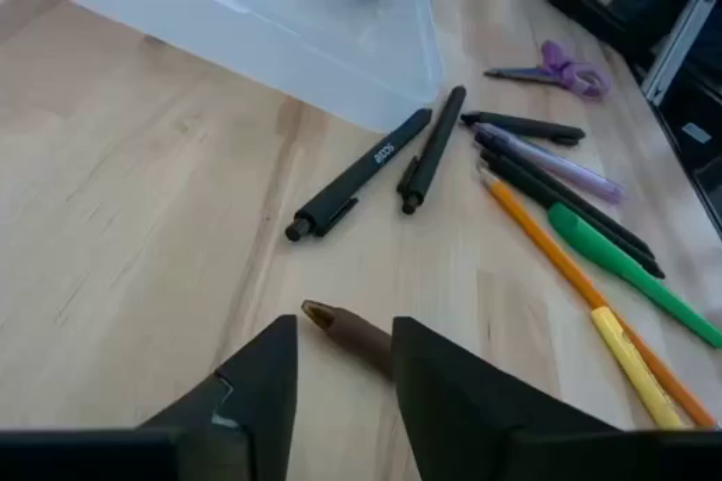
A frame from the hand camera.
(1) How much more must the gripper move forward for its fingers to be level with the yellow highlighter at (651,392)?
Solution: It's 8 cm.
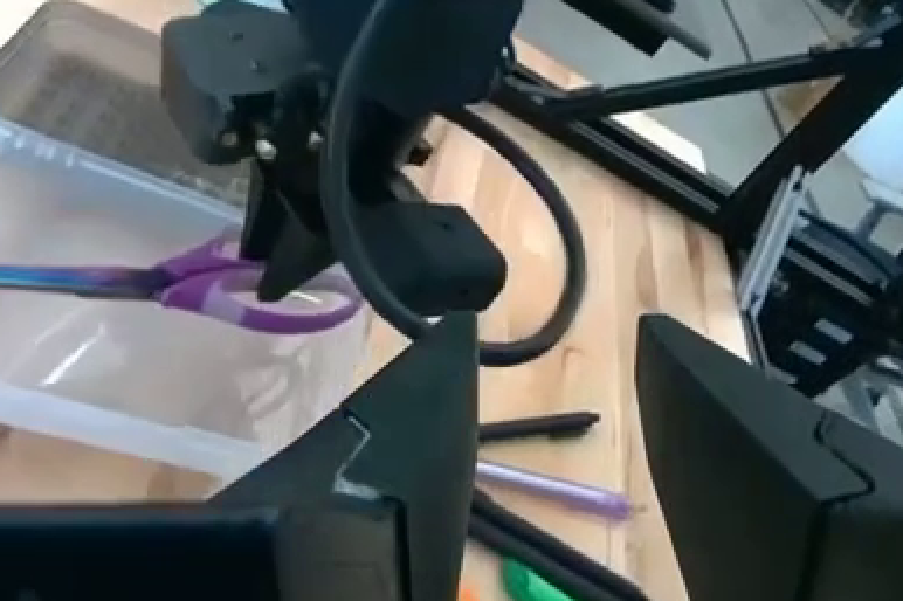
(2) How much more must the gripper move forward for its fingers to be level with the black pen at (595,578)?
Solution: It's 20 cm.
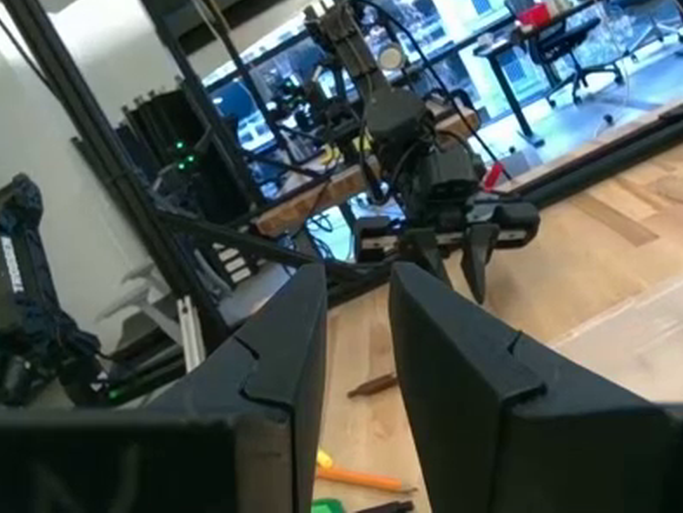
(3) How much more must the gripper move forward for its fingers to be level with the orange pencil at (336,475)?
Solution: It's 24 cm.
